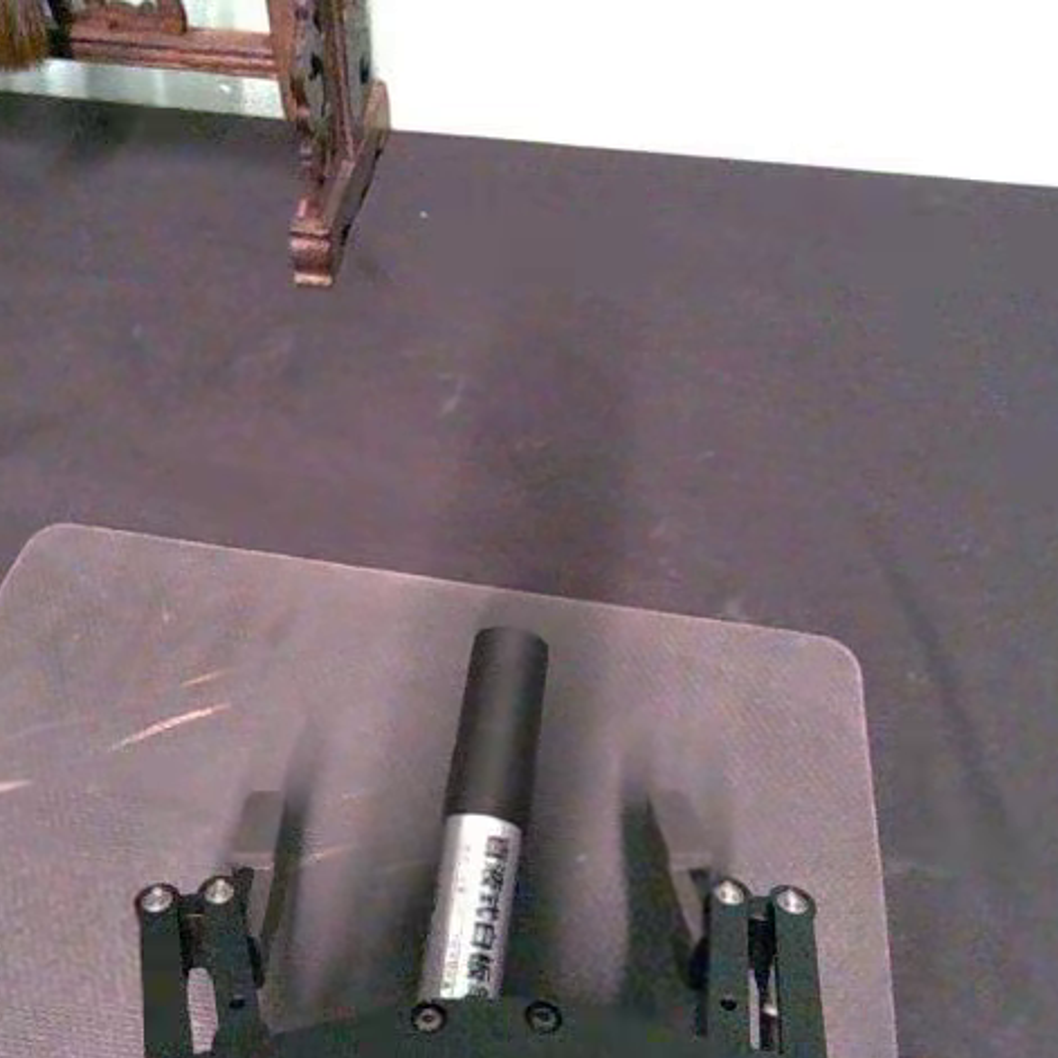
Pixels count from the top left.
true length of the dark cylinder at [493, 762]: 4.4 centimeters.
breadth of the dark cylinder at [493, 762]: 1.7 centimeters.
